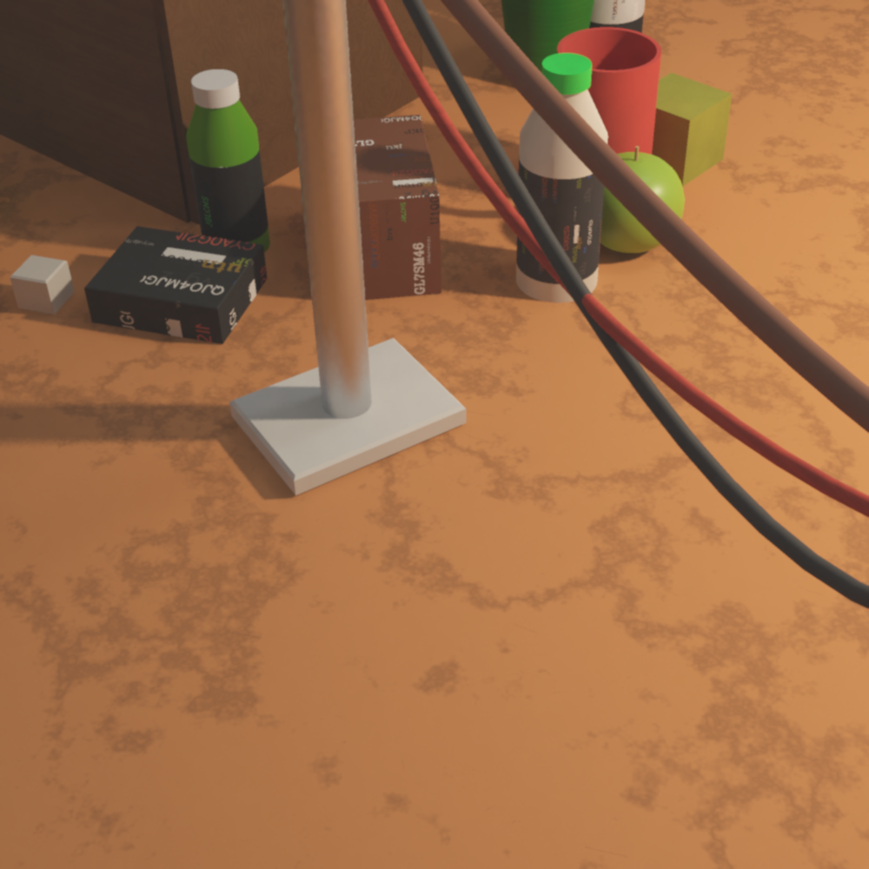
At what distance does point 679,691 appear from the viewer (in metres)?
0.646

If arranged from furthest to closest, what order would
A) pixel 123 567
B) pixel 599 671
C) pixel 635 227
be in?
1. pixel 635 227
2. pixel 123 567
3. pixel 599 671

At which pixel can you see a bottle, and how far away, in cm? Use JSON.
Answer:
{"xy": [561, 184], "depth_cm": 83.5}

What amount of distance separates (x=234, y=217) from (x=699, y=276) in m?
0.529

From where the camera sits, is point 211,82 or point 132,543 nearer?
point 132,543

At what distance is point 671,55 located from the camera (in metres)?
1.175

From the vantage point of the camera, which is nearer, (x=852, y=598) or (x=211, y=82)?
(x=852, y=598)

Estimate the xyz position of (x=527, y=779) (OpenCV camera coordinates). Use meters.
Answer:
(0.043, 0.158, 0.610)

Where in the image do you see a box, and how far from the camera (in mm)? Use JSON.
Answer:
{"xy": [397, 208], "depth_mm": 856}

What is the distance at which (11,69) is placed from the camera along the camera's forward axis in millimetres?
1024

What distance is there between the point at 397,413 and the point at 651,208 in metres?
0.348

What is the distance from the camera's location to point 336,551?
0.722m

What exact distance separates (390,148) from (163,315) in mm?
190

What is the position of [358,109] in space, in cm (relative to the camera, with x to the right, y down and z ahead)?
(-6.1, -26.0, 106.8)

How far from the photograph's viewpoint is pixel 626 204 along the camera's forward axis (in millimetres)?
466

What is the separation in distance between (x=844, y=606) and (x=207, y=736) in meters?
0.328

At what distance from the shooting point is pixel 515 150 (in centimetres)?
105.1

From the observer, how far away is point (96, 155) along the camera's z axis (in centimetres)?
101.1

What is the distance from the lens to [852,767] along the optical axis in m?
0.611
